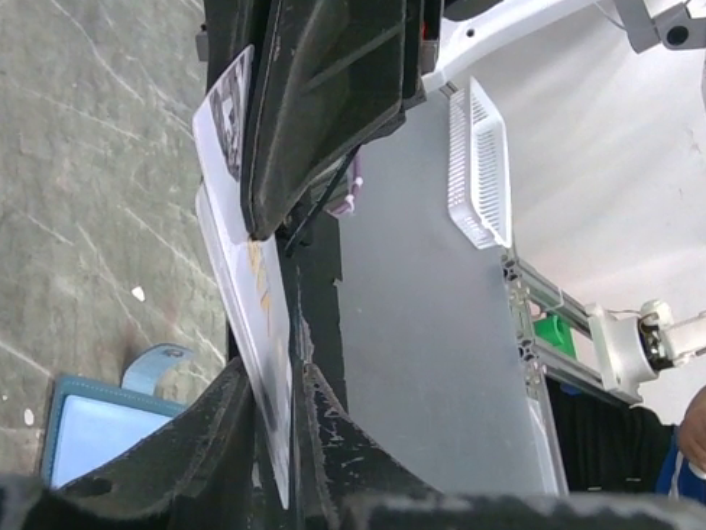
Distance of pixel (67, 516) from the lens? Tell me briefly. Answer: About 3.7 cm.
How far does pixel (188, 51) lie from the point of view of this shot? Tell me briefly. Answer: Around 51.1 cm.
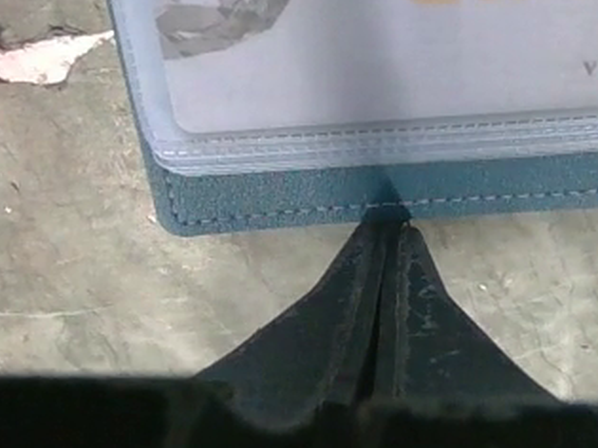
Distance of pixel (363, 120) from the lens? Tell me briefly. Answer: About 13.2 cm.
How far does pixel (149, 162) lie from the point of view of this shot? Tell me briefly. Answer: Around 14.1 cm.
